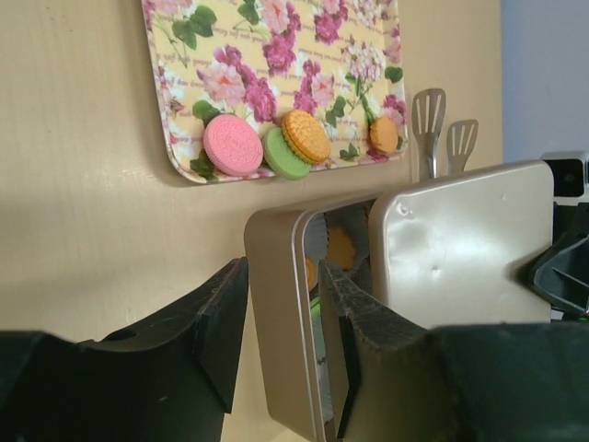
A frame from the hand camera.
<question>Suppose a detector swapped the horizontal pixel positions of the pink cookie at (234, 147) and the orange cookie at (383, 129), with x growing rightward. Would the x-value it gives the pink cookie at (234, 147) be too small or too large?</question>
<answer>too large</answer>
<question>In this frame rotated by 180 degrees, is the orange cookie at (383, 129) to the left or right of the green cookie at (282, 160)?</question>
<answer>left</answer>
